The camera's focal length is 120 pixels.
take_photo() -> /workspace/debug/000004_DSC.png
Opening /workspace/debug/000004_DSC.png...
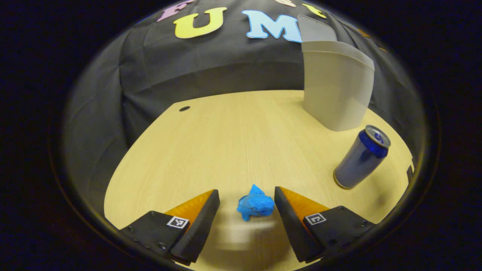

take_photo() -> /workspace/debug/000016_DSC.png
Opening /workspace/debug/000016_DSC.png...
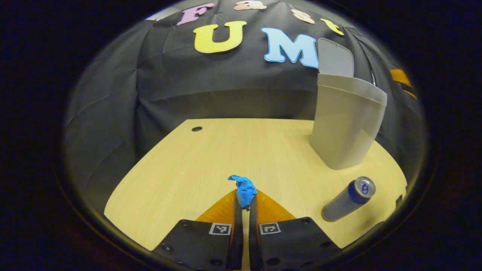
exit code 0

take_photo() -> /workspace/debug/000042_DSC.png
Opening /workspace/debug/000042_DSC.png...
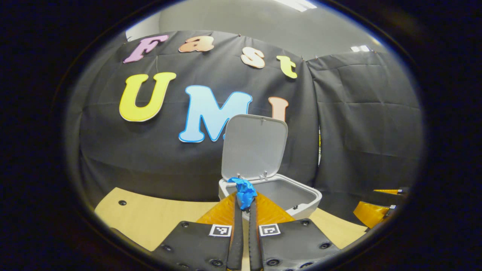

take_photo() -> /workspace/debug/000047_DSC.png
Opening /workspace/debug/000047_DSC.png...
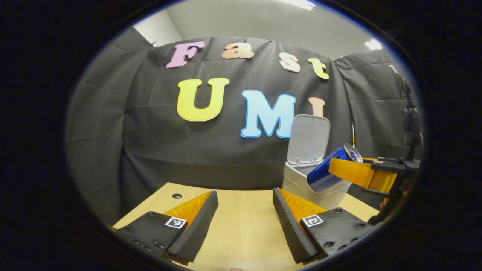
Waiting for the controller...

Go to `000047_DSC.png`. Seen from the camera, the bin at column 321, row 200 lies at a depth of 0.24 meters.
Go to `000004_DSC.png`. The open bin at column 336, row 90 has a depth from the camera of 0.21 meters.
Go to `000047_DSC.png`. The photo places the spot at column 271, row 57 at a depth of 0.80 meters.
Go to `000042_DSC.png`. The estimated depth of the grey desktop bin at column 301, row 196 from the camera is 0.30 meters.
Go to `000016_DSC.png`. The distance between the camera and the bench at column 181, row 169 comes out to 0.32 meters.
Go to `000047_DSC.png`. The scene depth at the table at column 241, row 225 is 0.36 meters.
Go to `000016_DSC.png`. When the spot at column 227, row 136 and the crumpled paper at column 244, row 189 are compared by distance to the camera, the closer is the crumpled paper at column 244, row 189.
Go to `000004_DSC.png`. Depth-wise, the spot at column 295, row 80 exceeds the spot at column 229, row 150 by 0.35 meters.
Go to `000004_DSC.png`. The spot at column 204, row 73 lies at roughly 0.57 meters from the camera.
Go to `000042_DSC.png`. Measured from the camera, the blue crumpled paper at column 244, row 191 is 0.12 meters away.
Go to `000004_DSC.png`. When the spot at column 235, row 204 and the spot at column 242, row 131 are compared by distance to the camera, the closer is the spot at column 235, row 204.
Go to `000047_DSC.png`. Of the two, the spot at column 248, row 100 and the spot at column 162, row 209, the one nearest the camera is the spot at column 162, row 209.
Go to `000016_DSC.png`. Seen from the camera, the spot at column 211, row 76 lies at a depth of 0.58 meters.
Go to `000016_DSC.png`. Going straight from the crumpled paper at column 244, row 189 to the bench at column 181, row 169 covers 0.27 meters.
